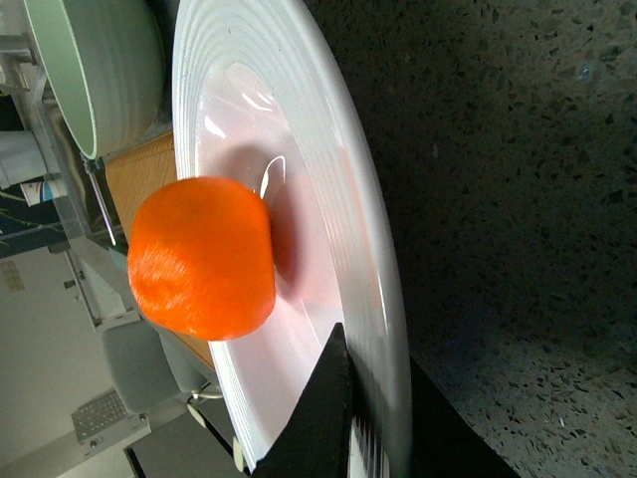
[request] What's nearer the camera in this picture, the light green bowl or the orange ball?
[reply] The orange ball is closer.
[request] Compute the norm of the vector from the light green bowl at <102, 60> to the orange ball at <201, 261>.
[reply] Estimated: 14.1 centimeters.
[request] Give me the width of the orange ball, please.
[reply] The orange ball: about 5.5 centimeters.
